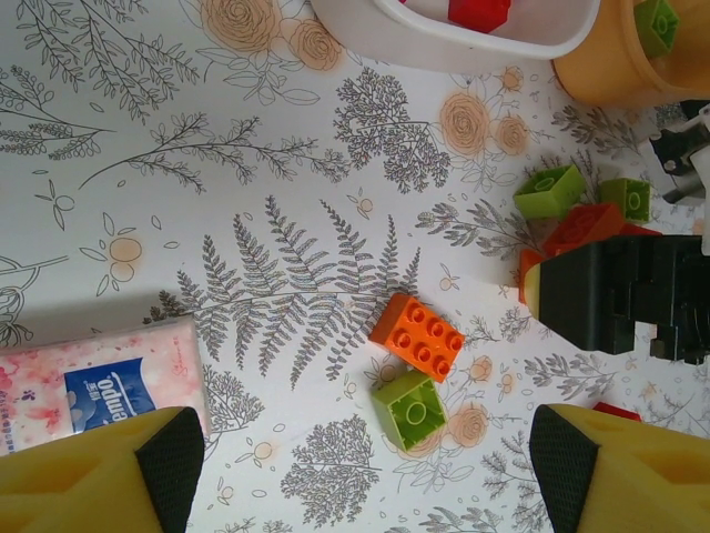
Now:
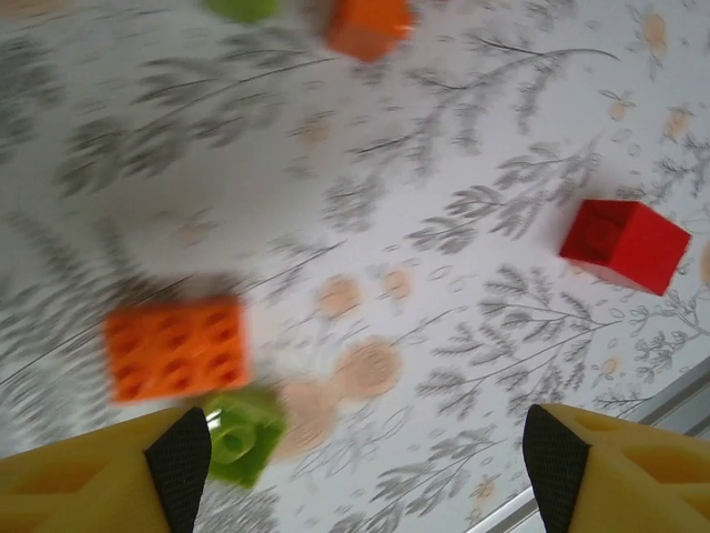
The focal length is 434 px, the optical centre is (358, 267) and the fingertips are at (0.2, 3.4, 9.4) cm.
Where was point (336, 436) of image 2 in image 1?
[430, 458]
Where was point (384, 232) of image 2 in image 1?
[517, 349]
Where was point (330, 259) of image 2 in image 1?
[489, 345]
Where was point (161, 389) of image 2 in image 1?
[411, 353]
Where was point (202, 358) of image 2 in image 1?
[436, 350]
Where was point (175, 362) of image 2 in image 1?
[426, 343]
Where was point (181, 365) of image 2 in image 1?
[426, 347]
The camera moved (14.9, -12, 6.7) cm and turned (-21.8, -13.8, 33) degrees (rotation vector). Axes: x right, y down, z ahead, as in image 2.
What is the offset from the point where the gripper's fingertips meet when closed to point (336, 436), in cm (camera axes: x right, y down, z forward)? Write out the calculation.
Same point in image 1: (430, 458)
Lens distortion: small
Corrected for the turn = (430, 458) rotated by (21.8, 13.8, -33) degrees = (581, 198)
Parallax in x = 581 - 336 = 245 px
Pixels from centre = 581 - 358 = 223 px
Depth = (focal length * move right - pixels from centre * move ahead) / parallax = (434 * 14.9 - 223 * 6.7) / 245 = (6466.6 - 1494.1) / 245 = 4972.5 / 245 = 20.3 cm
Right of the camera = (x - centre x) * depth / focal length = (336 - 358) * 20.3 / 434 = -1.0 cm
Down from the camera = (y - centre y) * depth / focal length = (436 - 267) * 20.3 / 434 = 7.9 cm
From the fingertips = (right, down, depth) - fingertips = (-1.0, 7.9, 20.3) - (0.2, 3.4, 9.4) = (-1.2, 4.5, 10.9) cm
Would the fingertips close on that exact spot? no
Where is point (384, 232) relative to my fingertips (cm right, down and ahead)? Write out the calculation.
Same point in image 1: (517, 349)
Lens distortion: small
Corrected for the turn = (517, 349) rotated by (21.8, 13.8, -33) degrees = (628, 37)
Parallax in x = 628 - 384 = 244 px
Pixels from centre = 628 - 358 = 270 px
Depth = (focal length * move right - pixels from centre * move ahead) / parallax = (434 * 14.9 - 270 * 6.7) / 244 = (6466.6 - 1809) / 244 = 4657.6 / 244 = 19.1 cm
Right of the camera = (x - centre x) * depth / focal length = (384 - 358) * 19.1 / 434 = 1.1 cm
Down from the camera = (y - centre y) * depth / focal length = (232 - 267) * 19.1 / 434 = -1.5 cm
From the fingertips = (right, down, depth) - fingertips = (1.1, -1.5, 19.1) - (0.2, 3.4, 9.4) = (0.9, -4.9, 9.7) cm
Would the fingertips close on that exact spot? no
